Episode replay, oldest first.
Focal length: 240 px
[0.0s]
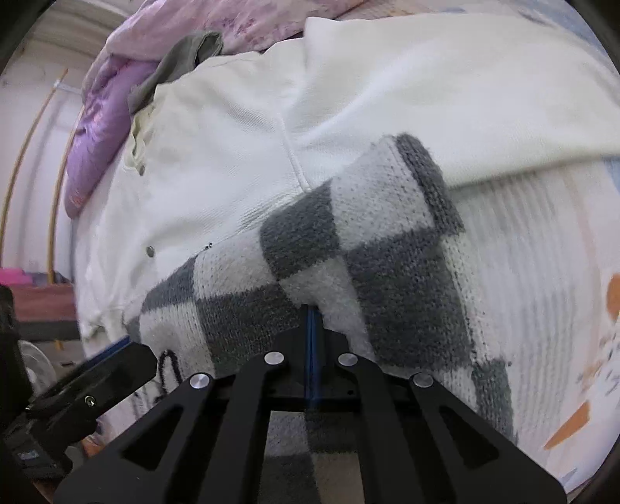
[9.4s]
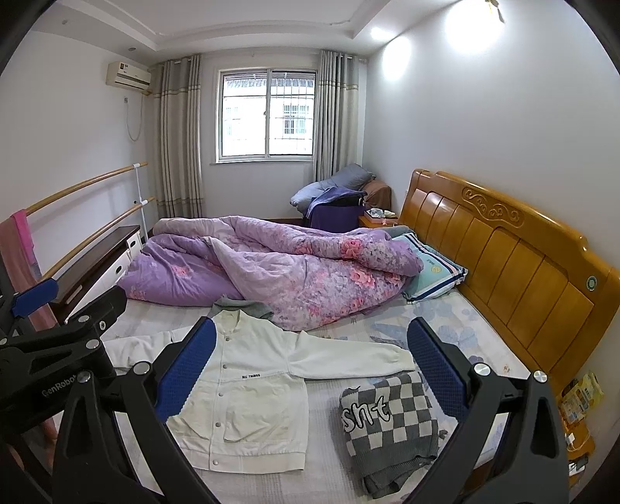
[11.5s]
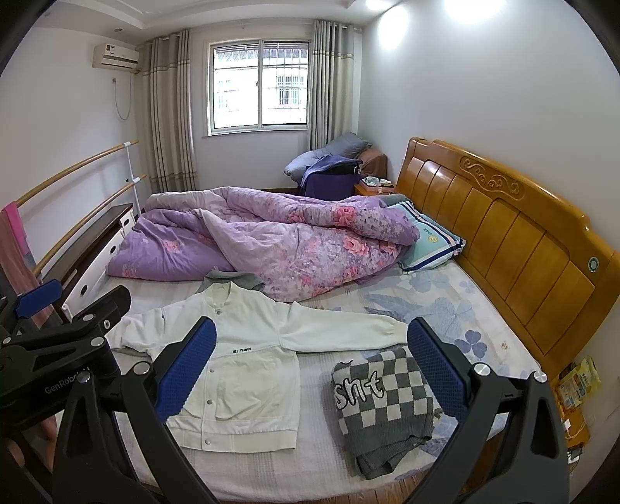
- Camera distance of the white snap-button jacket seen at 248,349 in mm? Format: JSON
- {"estimate_mm": 749}
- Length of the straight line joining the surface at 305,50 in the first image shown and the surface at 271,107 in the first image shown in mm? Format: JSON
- {"estimate_mm": 92}
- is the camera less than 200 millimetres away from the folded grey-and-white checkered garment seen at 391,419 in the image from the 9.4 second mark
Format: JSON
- {"estimate": false}
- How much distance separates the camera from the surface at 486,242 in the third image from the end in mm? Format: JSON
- {"estimate_mm": 141}
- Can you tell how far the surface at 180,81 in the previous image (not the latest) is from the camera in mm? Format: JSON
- {"estimate_mm": 2349}
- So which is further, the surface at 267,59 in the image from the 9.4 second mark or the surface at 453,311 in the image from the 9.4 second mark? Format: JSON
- {"estimate": "surface at 267,59 in the image from the 9.4 second mark"}
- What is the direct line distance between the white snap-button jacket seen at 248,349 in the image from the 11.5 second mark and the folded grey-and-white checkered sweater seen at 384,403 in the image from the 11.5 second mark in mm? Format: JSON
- {"estimate_mm": 472}
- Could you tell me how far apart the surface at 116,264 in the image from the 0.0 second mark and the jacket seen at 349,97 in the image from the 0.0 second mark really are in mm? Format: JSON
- {"estimate_mm": 470}
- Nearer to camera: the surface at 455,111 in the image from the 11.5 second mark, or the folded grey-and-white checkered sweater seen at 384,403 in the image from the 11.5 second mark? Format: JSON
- {"estimate": "folded grey-and-white checkered sweater seen at 384,403 in the image from the 11.5 second mark"}
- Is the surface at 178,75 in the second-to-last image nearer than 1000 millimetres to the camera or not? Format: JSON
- {"estimate": false}
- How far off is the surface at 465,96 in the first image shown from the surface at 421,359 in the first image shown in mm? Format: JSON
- {"estimate_mm": 209}
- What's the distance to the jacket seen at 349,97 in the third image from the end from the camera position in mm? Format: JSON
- {"estimate_mm": 186}
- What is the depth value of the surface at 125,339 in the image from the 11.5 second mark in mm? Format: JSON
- {"estimate_mm": 666}
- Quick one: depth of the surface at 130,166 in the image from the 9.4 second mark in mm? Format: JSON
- {"estimate_mm": 2025}
